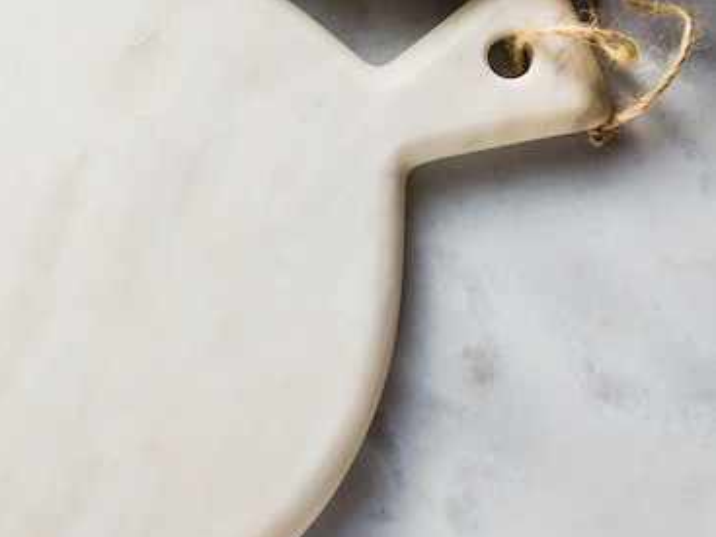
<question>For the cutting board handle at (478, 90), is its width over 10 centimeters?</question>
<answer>No</answer>
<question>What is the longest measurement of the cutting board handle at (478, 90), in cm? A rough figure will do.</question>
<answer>7</answer>
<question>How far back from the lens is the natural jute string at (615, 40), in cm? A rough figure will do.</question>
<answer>69</answer>
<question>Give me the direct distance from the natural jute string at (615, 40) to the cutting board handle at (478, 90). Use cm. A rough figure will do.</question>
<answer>5</answer>
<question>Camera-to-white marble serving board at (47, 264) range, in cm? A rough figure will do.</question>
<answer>68</answer>
